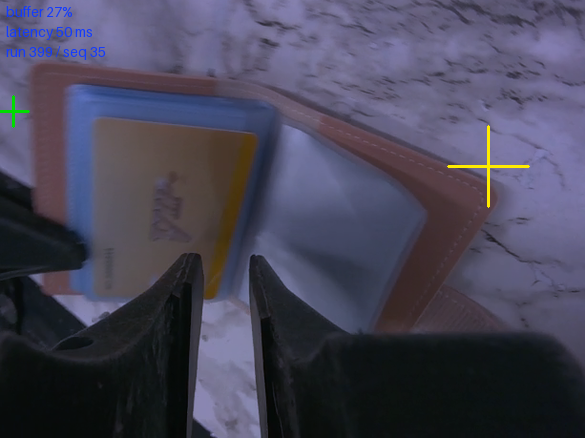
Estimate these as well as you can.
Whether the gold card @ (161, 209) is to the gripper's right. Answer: Nope.
